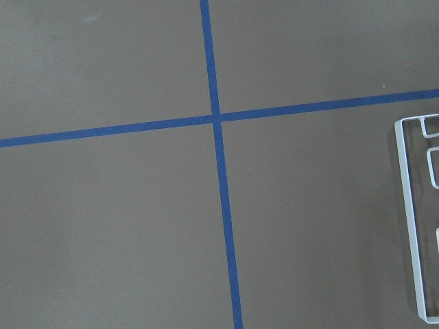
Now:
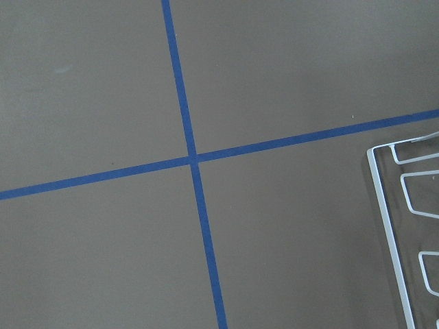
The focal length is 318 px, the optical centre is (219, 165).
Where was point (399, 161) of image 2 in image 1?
[427, 135]
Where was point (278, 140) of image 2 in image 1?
[304, 105]
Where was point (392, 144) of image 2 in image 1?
[421, 118]
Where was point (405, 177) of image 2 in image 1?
[432, 152]
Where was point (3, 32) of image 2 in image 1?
out of view
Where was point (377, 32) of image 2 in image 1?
out of view
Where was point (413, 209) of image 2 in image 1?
[437, 185]
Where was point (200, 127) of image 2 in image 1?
[226, 86]
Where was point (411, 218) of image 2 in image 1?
[433, 194]
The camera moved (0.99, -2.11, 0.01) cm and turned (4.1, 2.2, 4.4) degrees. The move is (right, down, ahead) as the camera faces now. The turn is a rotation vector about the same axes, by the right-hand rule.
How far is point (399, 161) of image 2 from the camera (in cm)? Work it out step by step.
In image 1: (427, 135)
Lens distortion: small
Corrected for the turn = (427, 135) rotated by (-4.1, -2.2, -4.4) degrees = (407, 143)
Parallax in y = 143 − 161 = -18 px
Pixels from centre = 143 − 165 = -22 px
Depth = (focal length × move down − pixels from centre × move ahead) ÷ parallax = (318 × (-2.11) − (-22) × 0.01) ÷ (-18) = (-670.98 − (-0.22)) ÷ (-18) = -670.76 ÷ (-18) = 37.3 cm
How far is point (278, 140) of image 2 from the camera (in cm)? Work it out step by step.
In image 1: (304, 105)
Lens distortion: small
Corrected for the turn = (304, 105) rotated by (-4.1, -2.2, -4.4) degrees = (286, 123)
Parallax in y = 123 − 140 = -17 px
Pixels from centre = 123 − 165 = -42 px
Depth = (focal length × move down − pixels from centre × move ahead) ÷ parallax = (318 × (-2.11) − (-42) × 0.01) ÷ (-17) = (-670.98 − (-0.42)) ÷ (-17) = -670.56 ÷ (-17) = 39.4 cm
